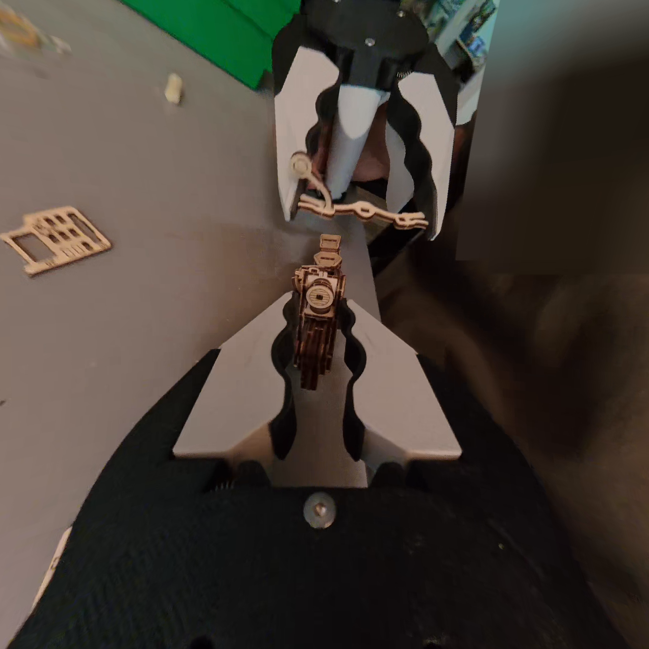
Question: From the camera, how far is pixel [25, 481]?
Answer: About 101 mm.

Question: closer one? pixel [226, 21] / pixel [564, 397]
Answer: That's pixel [564, 397].

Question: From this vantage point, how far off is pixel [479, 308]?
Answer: About 232 mm.

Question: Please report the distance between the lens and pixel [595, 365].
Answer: Maybe 162 mm.

